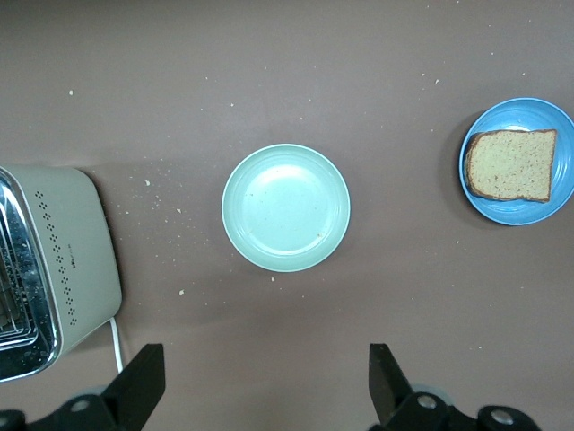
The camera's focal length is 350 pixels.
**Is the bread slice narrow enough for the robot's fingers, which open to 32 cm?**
Yes

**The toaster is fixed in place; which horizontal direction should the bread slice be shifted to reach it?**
Left

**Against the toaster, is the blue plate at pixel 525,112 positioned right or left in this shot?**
Right

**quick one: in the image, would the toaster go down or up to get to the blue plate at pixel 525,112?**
Up

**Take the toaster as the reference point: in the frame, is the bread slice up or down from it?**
Up

